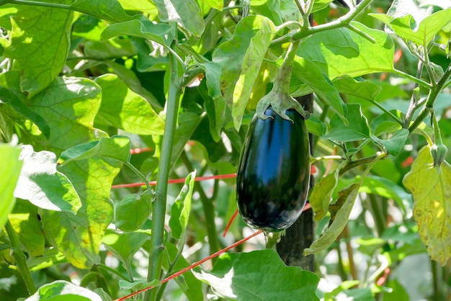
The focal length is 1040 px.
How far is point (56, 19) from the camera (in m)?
1.462
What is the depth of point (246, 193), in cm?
125.2
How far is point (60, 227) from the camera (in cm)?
144.7
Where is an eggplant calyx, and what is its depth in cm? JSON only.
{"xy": [279, 106], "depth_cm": 124.6}
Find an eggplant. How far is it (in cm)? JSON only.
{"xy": [274, 171], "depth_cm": 123.7}
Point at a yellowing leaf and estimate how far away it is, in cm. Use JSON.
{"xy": [431, 204], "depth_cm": 146.2}
